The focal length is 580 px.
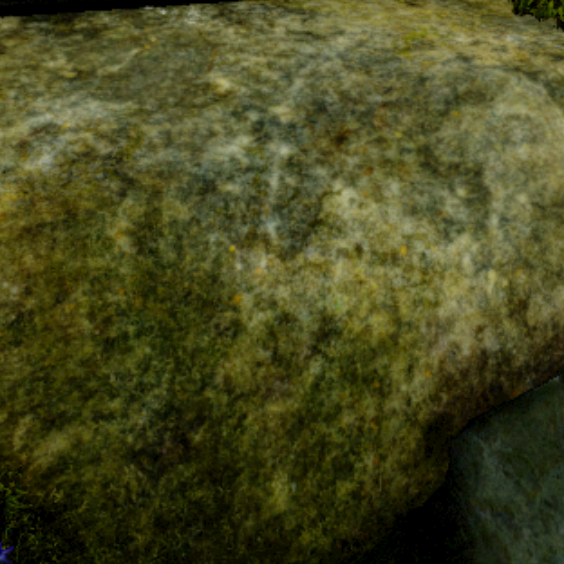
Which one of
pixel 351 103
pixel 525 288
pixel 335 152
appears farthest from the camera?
pixel 351 103

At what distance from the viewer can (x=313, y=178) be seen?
13.6 ft

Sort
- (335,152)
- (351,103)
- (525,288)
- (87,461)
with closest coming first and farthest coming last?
(87,461)
(525,288)
(335,152)
(351,103)

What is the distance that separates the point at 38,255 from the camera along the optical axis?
3805 millimetres

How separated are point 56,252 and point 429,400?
2.51 m

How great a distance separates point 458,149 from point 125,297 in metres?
2.52

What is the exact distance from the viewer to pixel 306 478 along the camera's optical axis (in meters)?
3.94

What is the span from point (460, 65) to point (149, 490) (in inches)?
150

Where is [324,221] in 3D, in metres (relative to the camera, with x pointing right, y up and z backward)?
(0.31, 0.44, -4.05)

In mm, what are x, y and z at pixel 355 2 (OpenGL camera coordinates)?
(816, 3192, -6140)

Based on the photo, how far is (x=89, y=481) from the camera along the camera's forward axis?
3582 mm

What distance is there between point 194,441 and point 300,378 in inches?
27.6

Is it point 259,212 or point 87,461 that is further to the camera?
point 259,212

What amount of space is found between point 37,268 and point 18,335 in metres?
0.38

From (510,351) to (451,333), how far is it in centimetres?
43

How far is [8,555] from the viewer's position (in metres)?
3.47

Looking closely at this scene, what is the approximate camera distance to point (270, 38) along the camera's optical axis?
17.2 feet

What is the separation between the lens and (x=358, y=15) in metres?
5.77

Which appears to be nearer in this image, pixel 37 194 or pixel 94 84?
pixel 37 194

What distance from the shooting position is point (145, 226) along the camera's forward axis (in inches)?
155

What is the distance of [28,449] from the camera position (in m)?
3.55

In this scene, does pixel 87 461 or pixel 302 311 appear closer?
pixel 87 461

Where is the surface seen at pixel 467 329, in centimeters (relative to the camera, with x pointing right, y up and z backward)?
(126, -32, -388)
